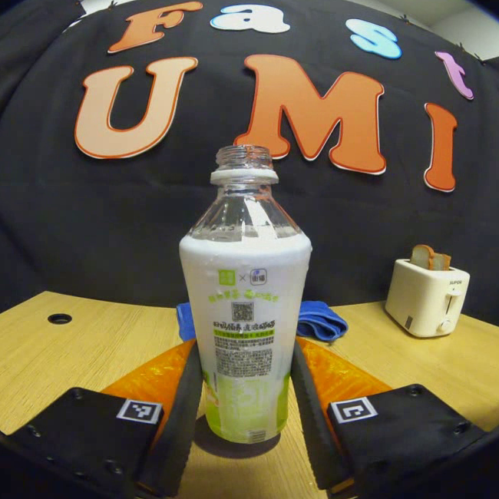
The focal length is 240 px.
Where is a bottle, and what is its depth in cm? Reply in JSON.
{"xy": [246, 246], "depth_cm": 8.4}
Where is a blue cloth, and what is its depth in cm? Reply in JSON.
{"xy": [321, 323], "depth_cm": 38.2}
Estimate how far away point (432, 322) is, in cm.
33.9
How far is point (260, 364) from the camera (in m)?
0.094
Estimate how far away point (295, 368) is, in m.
0.104
